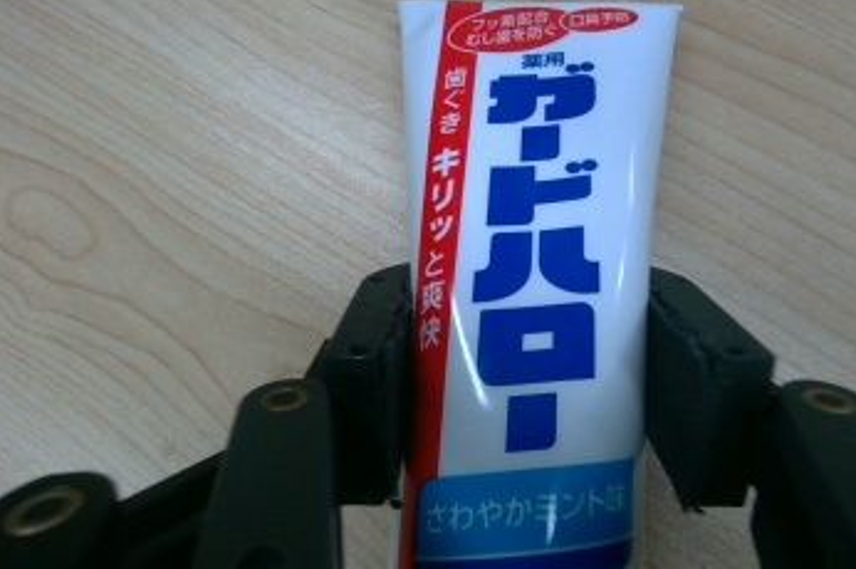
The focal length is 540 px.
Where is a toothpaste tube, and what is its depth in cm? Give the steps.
Pixel: (533, 283)
Endpoints: (413, 283), (648, 286)
Apparent size = √((648 − 413)² + (286 − 283)²) = 235 px
Actual size ≈ 3.4 cm
Distance = focal length × actual size ÷ apparent size = 540 × 3.4 ÷ 235 = 7.8 cm
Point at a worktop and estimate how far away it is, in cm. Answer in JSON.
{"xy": [137, 162], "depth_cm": 12.5}
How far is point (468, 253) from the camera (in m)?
0.087
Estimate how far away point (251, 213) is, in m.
0.121
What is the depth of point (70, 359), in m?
0.116
